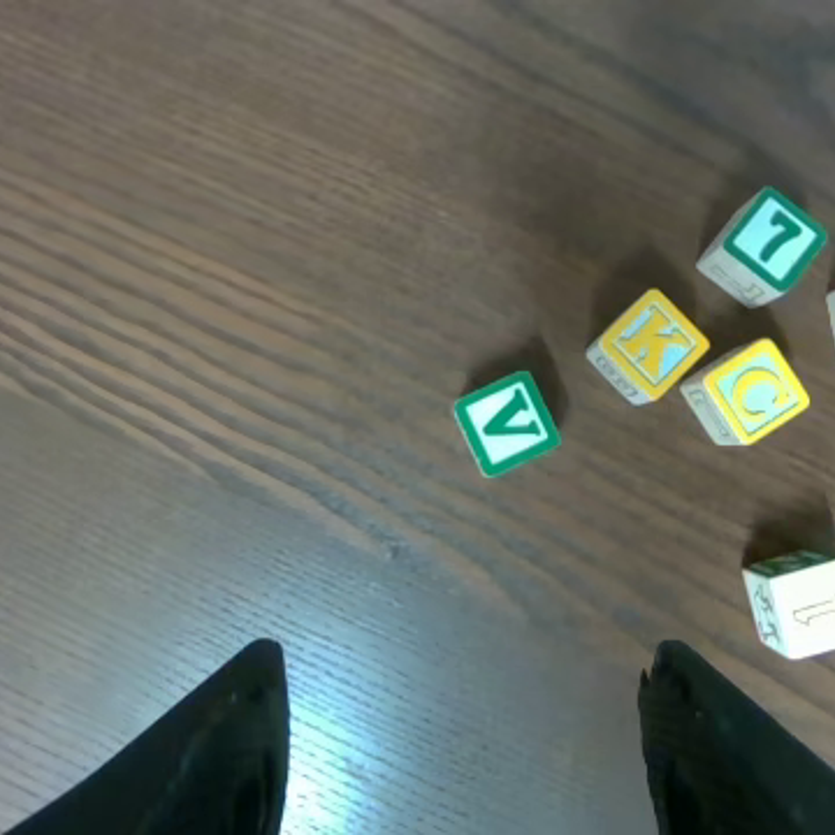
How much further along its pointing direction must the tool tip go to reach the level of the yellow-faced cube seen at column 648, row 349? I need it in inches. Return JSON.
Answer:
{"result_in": 7.2}
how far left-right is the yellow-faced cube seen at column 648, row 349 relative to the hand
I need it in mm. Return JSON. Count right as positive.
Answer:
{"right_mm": 68}
